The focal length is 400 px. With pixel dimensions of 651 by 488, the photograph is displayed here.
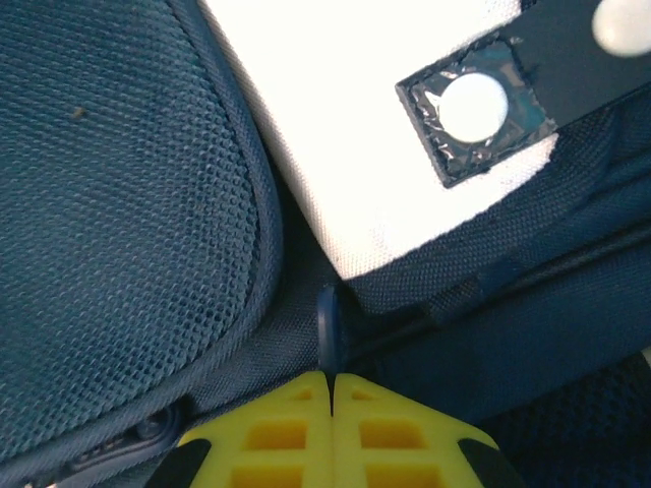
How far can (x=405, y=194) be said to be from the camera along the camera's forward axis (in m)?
0.097

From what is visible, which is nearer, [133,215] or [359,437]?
[359,437]

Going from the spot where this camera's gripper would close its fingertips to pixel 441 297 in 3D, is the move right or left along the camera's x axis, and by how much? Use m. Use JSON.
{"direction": "right", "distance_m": 0.028}

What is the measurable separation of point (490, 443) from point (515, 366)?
1.87 inches

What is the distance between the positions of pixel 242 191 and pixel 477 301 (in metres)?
0.065

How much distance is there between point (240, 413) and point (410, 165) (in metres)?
0.066

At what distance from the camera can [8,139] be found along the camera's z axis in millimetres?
104

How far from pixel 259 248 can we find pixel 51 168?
0.198ft

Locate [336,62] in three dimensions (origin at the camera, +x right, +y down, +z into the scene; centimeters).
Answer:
(0.2, -4.4, 9.5)

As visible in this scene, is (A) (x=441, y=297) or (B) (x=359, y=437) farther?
(A) (x=441, y=297)

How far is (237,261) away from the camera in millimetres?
96

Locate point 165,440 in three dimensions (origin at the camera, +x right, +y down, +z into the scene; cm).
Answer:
(-4.3, 5.2, 10.6)

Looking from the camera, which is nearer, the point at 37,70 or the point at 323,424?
the point at 323,424

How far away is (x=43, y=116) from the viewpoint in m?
0.103

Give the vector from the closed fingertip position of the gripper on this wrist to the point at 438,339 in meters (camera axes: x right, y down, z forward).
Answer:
(0.028, -0.011, 0.012)

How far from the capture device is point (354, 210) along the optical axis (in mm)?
100

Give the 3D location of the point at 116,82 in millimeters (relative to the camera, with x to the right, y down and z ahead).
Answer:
(-54, -43, 102)

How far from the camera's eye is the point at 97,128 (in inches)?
4.03

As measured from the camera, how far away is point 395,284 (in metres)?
0.102

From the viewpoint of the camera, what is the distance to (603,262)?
0.330 ft

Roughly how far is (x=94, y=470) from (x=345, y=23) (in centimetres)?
13.3

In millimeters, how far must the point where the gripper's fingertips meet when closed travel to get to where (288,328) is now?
23

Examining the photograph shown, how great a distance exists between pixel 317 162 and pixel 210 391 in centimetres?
6.8

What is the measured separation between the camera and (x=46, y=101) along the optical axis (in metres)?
0.103
